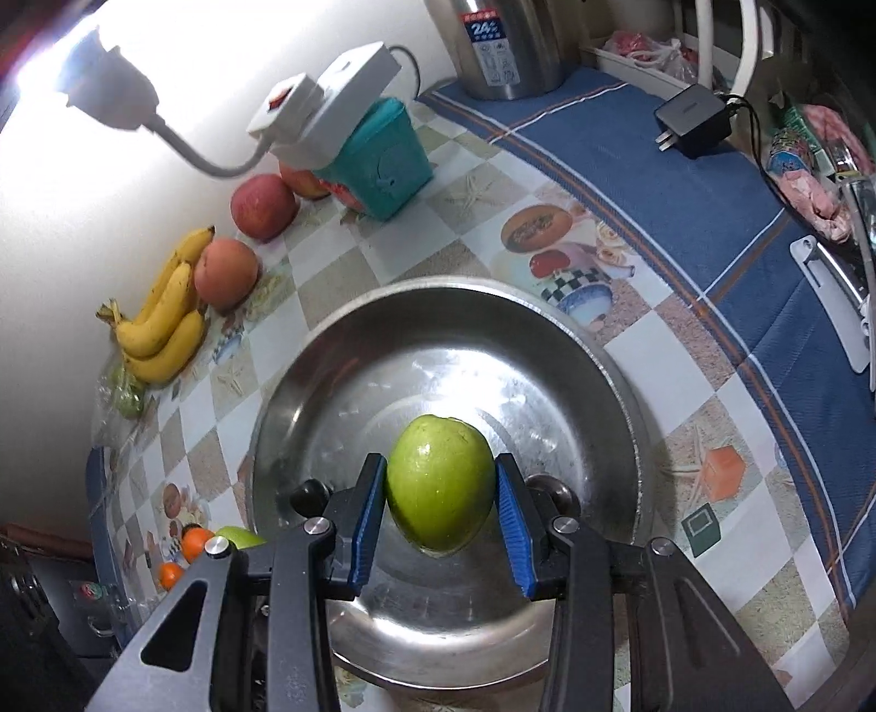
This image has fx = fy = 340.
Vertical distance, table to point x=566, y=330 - 3.1cm
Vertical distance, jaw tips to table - 5.3cm
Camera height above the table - 18.0cm
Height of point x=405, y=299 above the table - 2.7cm
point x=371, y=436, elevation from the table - 0.0cm
